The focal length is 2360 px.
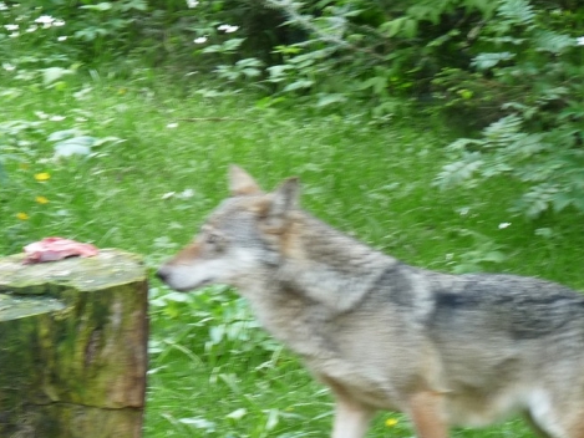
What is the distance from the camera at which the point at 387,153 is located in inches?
758

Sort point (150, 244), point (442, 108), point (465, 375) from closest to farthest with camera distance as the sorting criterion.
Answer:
point (465, 375) → point (150, 244) → point (442, 108)

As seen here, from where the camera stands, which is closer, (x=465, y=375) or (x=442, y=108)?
(x=465, y=375)

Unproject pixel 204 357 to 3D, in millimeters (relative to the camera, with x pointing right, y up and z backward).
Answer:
(-496, -790, -13424)

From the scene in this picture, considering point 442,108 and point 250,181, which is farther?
point 442,108

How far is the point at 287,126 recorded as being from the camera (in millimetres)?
20003

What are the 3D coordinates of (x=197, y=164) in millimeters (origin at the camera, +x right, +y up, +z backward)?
(-727, 416, -18157)

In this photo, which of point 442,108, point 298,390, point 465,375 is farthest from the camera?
point 442,108

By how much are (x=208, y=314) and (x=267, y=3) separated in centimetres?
872

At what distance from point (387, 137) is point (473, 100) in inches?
33.0

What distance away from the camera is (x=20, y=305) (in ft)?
29.9

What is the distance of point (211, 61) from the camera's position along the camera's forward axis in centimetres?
2295

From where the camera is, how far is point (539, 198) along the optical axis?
594 inches

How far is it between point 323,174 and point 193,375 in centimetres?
521

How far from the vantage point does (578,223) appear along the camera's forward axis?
55.2 feet

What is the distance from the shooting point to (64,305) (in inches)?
357

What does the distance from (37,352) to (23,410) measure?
0.78 ft

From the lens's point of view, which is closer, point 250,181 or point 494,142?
point 250,181

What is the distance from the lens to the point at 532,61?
55.5 feet

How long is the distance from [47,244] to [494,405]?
2278mm

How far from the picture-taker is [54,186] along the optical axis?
54.2 feet

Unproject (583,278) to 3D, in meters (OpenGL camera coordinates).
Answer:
(1.93, -0.39, -15.61)

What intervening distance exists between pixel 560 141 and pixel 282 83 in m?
7.29
